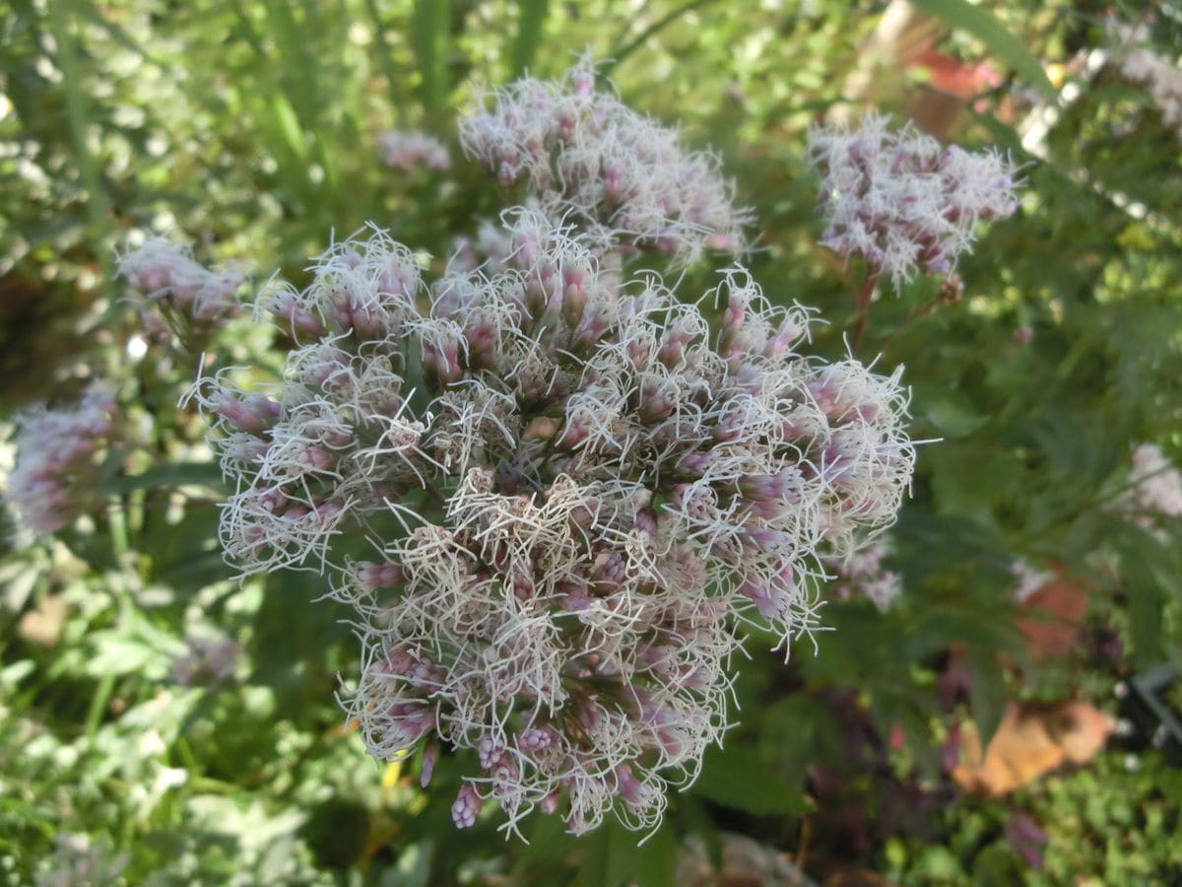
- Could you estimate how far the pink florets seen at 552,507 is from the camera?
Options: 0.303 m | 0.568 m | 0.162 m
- 0.162 m
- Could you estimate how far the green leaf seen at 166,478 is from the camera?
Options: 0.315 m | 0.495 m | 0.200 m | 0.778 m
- 0.200 m
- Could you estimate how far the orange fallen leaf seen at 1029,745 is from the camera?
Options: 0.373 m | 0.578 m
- 0.373 m
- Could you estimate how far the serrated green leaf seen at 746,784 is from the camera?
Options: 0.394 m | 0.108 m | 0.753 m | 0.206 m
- 0.206 m
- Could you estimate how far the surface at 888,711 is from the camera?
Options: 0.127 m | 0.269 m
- 0.269 m
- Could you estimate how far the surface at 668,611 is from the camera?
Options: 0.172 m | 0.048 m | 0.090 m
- 0.172 m
